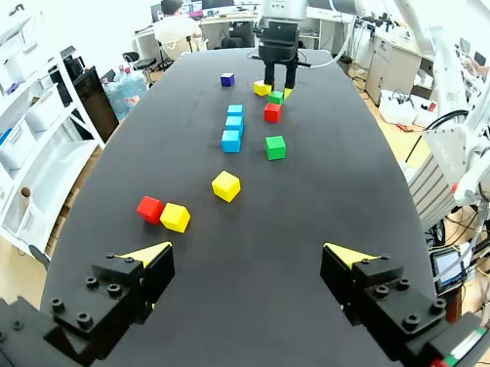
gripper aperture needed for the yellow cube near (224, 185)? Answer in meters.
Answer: 0.040 m
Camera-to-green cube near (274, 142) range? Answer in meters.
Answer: 0.359 m
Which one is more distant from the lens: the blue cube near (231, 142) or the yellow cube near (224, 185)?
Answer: The blue cube
